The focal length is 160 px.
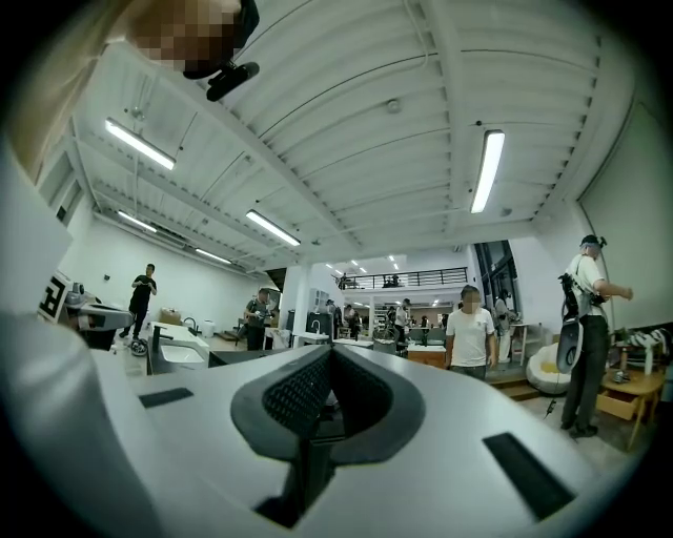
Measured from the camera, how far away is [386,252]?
361.6cm

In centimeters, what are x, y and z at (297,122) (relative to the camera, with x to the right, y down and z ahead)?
(-40.0, -149.4, 129.9)

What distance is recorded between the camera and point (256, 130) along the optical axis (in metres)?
1.352

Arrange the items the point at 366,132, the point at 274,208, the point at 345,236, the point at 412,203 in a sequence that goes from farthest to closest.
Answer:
the point at 345,236 > the point at 274,208 > the point at 412,203 > the point at 366,132

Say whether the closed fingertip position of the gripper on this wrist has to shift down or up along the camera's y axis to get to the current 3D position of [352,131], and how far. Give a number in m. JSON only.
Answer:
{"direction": "up", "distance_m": 1.471}

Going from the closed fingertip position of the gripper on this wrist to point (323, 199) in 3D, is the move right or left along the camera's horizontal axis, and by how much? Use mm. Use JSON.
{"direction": "left", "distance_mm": 193}

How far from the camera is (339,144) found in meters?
1.542

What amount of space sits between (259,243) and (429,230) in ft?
12.522

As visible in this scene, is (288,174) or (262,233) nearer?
(288,174)

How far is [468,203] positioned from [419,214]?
84.6cm

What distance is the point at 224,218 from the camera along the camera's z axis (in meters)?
2.872

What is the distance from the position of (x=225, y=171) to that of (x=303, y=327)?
3.678 metres

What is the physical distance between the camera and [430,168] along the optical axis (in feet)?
5.479

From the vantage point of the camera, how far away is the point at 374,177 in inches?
76.51

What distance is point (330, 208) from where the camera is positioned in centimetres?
266.4

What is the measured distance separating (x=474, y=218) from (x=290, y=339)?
4.971 m

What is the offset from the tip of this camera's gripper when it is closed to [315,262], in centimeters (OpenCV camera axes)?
(-54.3, -19.0, 430.2)

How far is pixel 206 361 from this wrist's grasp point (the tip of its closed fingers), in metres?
1.381

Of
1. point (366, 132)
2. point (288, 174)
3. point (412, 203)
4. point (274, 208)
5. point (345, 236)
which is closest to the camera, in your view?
point (366, 132)

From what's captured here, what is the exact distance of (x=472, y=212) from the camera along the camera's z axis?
1779 mm

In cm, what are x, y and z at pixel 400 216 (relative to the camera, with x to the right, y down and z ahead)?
(114.9, -89.9, 269.6)

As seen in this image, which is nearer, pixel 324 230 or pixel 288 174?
pixel 288 174

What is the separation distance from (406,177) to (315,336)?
133.56 inches

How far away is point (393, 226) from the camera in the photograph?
3.003 meters

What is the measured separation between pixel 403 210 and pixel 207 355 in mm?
3156

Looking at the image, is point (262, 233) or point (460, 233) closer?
point (460, 233)

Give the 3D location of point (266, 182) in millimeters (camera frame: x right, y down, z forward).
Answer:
(-1031, -1265, 2123)
